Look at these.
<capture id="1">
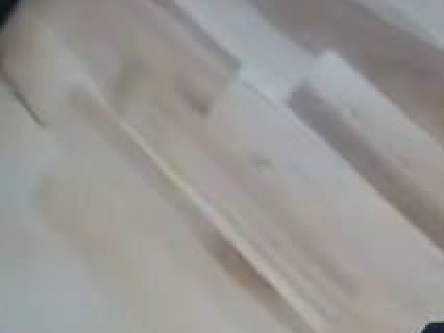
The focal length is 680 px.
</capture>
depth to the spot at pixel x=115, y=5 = 51.1 centimetres
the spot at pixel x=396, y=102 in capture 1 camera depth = 38.8 centimetres
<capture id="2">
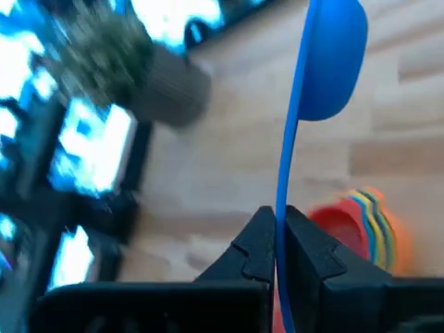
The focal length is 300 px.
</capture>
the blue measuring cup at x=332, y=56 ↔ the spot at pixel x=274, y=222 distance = 5.9 centimetres
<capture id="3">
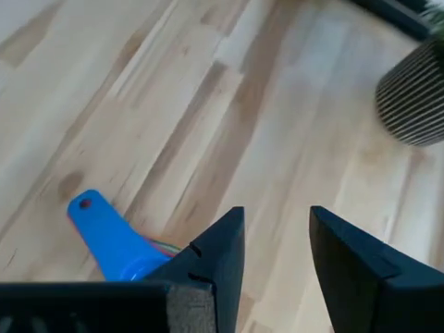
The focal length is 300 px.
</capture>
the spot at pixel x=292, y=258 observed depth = 35.0 centimetres
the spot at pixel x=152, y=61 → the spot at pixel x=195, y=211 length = 19.6 centimetres
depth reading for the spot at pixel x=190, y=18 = 41.1 centimetres
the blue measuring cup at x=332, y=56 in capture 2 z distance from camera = 9.8 centimetres
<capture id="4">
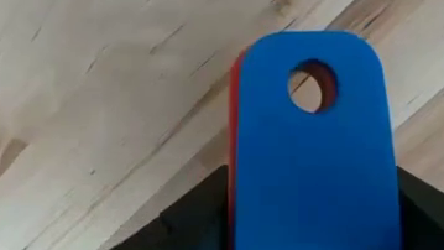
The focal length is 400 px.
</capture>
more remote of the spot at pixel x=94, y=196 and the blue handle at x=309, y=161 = the spot at pixel x=94, y=196
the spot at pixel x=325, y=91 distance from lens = 9.0 centimetres
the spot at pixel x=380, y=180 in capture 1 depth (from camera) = 38.8 centimetres
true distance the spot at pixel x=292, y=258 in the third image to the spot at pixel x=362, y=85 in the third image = 27.9 centimetres
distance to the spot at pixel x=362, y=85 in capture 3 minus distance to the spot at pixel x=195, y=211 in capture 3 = 8.5 centimetres
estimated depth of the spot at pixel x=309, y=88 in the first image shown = 42.1 centimetres
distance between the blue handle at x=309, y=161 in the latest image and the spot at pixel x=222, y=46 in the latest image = 6.5 centimetres
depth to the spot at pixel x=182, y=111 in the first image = 47.0 centimetres
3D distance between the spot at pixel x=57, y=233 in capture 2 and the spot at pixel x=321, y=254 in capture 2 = 57.3 centimetres
